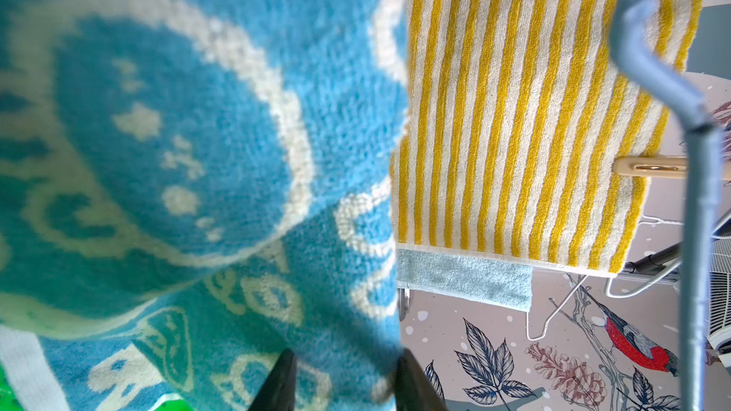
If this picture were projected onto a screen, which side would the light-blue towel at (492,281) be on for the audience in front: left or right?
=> Right
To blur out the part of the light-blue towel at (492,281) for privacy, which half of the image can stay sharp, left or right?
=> Left
